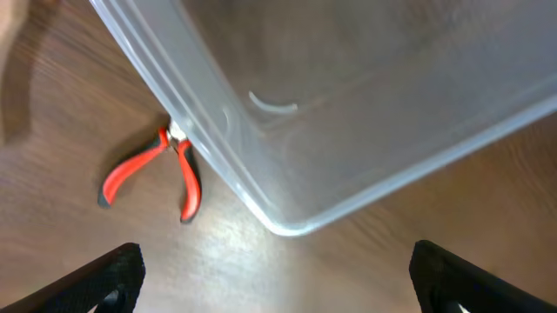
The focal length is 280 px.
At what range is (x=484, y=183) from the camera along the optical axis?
320mm

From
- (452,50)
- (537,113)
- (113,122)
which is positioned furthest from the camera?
(537,113)

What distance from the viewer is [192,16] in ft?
0.578

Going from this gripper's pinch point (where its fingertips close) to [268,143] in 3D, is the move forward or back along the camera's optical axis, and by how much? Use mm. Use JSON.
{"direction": "forward", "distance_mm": 138}

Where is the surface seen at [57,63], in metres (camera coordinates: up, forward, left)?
(0.058, 0.173, 0.137)

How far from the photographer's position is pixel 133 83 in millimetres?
188

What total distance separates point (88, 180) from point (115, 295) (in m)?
0.168

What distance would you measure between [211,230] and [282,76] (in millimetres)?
157

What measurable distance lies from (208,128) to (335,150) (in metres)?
0.111

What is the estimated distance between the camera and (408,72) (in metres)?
0.228

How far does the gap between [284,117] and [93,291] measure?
0.175m

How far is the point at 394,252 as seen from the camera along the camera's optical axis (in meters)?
0.348

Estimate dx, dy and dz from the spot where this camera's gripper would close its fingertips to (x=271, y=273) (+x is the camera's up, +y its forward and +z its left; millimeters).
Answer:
(-97, 222, 9)

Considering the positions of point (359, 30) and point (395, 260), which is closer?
point (359, 30)

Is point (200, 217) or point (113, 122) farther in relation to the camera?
point (200, 217)

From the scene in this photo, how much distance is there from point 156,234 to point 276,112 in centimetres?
15.5

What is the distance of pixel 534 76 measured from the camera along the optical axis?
0.259m

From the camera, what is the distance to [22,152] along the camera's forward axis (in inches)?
7.65

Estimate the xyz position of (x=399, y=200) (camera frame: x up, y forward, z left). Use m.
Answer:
(-0.046, 0.302, -0.128)

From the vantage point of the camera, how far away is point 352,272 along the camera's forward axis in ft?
1.149

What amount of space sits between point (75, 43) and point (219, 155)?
0.385ft

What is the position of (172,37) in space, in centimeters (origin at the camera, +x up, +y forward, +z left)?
(7.6, 18.0, 6.8)

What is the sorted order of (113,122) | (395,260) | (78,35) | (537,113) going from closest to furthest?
1. (78,35)
2. (113,122)
3. (537,113)
4. (395,260)

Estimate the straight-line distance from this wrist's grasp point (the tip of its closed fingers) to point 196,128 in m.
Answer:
0.144

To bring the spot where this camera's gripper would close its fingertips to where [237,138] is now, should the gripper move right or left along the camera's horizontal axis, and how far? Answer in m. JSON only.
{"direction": "left", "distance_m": 0.033}

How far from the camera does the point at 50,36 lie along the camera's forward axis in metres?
0.165
